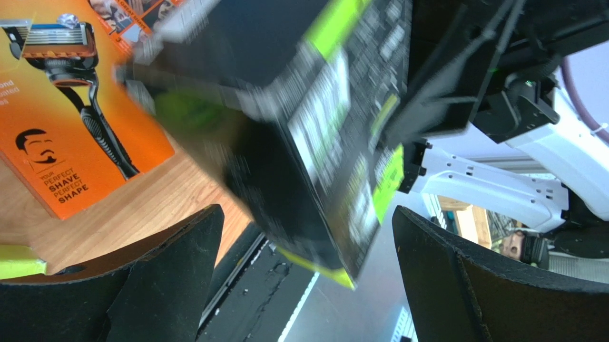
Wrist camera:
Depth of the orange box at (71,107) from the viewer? around 222 mm
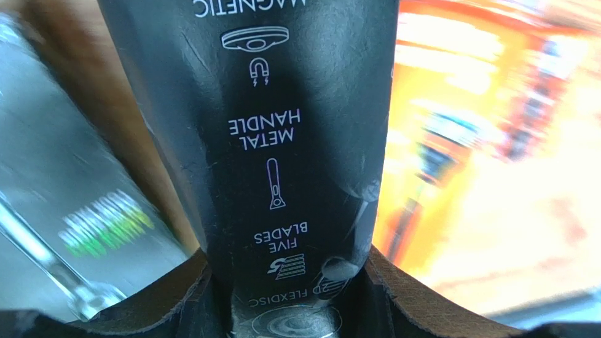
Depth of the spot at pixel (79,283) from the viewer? around 180 mm
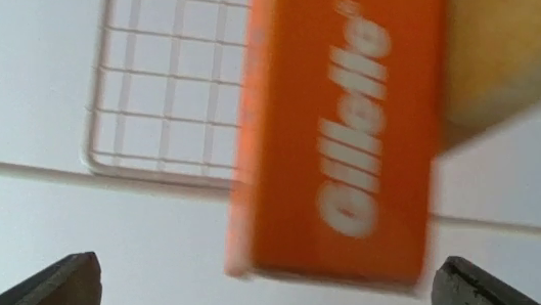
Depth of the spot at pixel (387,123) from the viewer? around 92 mm
